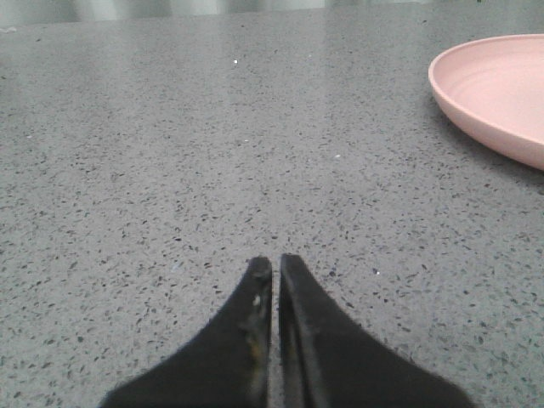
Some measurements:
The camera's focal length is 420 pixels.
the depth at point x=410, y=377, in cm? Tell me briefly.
I'd estimate 5.8 cm.

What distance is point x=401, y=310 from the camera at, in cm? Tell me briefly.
16.0 cm from the camera.

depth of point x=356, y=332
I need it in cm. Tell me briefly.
It's 7.4 cm away.

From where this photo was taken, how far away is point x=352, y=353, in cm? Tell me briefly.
I'd estimate 6.6 cm.

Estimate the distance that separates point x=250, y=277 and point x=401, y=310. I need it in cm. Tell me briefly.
About 8.7 cm apart.

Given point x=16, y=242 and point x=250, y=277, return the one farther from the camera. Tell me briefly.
Probably point x=16, y=242.

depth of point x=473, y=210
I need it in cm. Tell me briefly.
It's roughly 20.6 cm from the lens.

